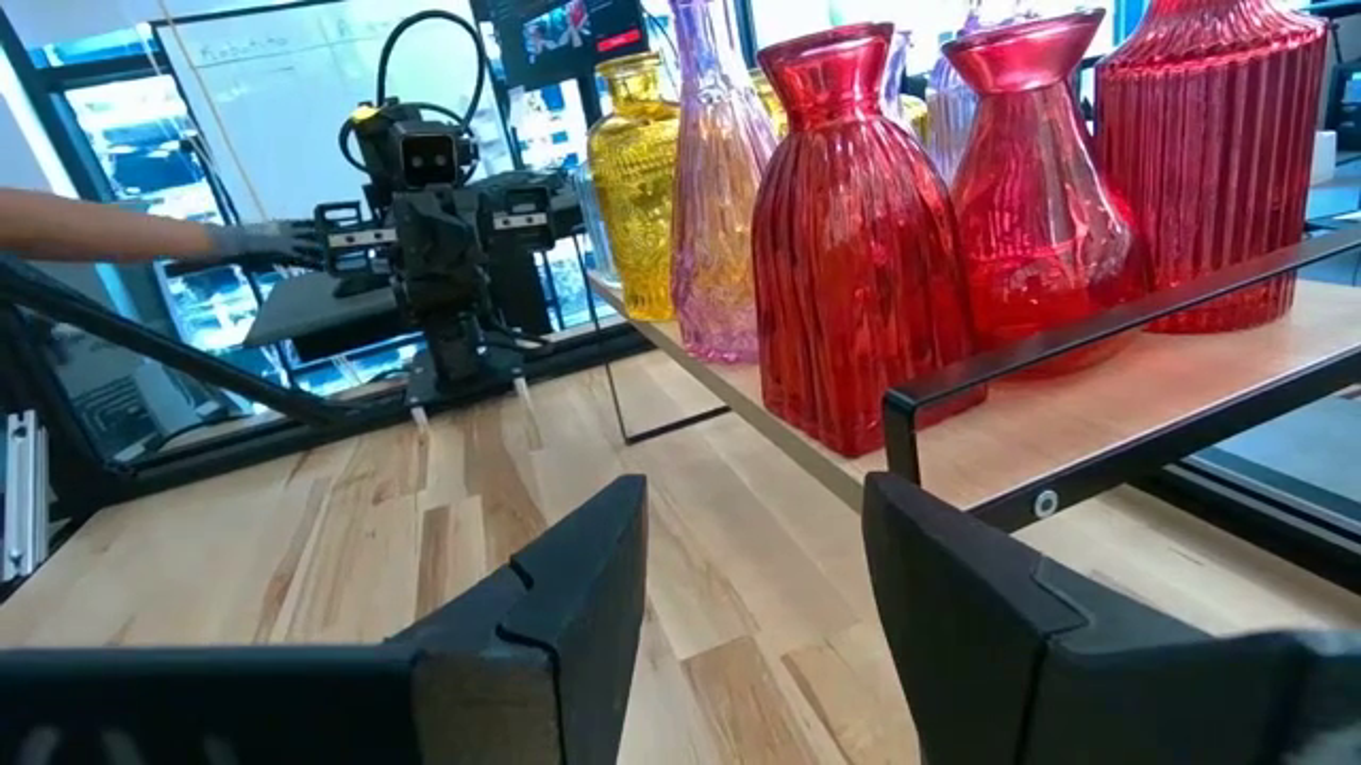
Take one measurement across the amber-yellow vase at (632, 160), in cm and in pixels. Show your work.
Physical span ≈ 13.2 cm
Edge pixels: (627, 315), (636, 56)
Span in the image = √((636 − 627)² + (315 − 56)²) = 259 px
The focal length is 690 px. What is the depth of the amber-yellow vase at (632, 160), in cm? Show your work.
Depth = focal length × physical span ÷ span in the image = 690 × 13.2 ÷ 259 = 35.2 cm
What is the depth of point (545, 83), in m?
1.428
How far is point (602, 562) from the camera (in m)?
0.074
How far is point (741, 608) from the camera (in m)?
0.361
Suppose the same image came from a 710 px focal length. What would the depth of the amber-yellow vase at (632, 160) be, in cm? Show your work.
Depth = focal length × physical span ÷ span in the image = 710 × 13.2 ÷ 259 = 36.2 cm
